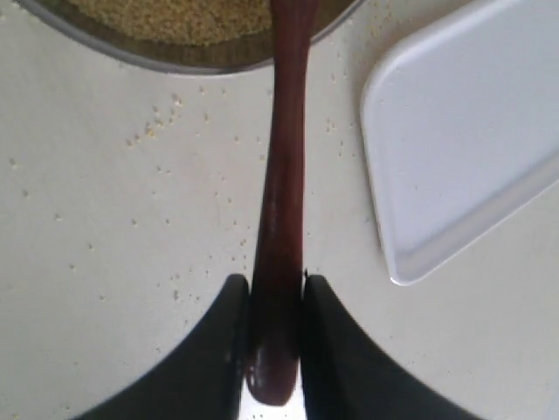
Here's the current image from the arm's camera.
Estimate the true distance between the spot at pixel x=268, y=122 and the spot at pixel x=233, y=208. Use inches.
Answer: approximately 2.0 inches
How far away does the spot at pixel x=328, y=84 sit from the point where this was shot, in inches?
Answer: approximately 8.8 inches
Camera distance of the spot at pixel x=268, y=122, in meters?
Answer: approximately 0.215 meters
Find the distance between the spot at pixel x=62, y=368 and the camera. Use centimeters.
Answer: approximately 22.2 centimeters
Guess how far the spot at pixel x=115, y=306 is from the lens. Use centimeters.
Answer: approximately 22.1 centimeters
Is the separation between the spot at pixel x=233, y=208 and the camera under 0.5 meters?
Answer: yes
